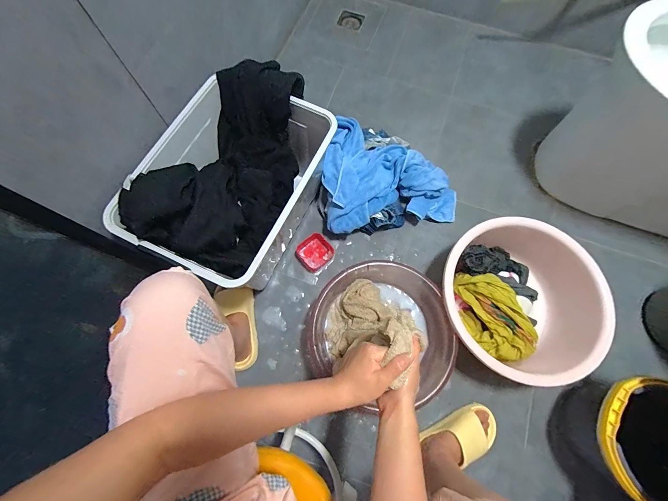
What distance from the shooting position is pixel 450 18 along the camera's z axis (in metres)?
1.059

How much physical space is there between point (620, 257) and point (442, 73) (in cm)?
79.0

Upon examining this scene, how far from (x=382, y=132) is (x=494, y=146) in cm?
39.1

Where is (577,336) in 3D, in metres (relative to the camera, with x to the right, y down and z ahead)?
(0.661, 0.234, 0.794)

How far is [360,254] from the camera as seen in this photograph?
2.820ft

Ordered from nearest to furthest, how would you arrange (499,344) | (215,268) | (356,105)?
(215,268) → (499,344) → (356,105)

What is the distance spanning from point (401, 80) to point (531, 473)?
119.3cm

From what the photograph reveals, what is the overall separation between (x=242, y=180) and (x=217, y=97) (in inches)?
8.51

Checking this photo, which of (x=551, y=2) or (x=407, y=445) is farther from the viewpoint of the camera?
(x=551, y=2)

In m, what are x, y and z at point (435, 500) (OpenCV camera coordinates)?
(0.141, 0.348, 0.406)

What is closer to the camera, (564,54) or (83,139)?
(83,139)

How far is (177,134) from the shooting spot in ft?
2.109

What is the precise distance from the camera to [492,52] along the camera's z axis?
1025 mm

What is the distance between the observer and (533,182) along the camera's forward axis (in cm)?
93.2

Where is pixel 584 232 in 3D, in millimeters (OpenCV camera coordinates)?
(738, -54, 861)

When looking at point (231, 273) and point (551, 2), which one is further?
point (551, 2)

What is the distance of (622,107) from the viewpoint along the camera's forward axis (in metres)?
0.760

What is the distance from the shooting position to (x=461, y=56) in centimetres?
100.9

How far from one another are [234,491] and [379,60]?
1236mm

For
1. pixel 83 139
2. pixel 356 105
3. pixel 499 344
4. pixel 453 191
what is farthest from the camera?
pixel 356 105

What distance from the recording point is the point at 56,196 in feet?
1.658

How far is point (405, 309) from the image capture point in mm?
786

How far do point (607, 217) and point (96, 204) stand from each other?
1.316 m
